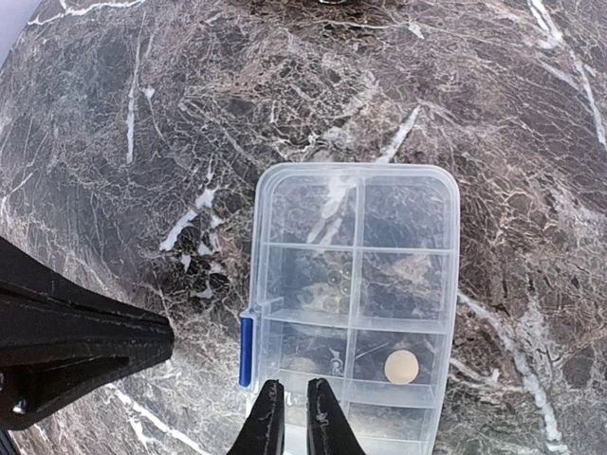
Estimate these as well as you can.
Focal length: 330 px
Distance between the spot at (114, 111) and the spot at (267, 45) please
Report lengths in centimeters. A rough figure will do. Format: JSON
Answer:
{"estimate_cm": 10}
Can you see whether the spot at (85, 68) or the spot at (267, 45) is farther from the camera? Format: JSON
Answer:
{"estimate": "spot at (85, 68)"}
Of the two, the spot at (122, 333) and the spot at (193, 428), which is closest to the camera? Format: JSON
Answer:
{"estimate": "spot at (122, 333)"}
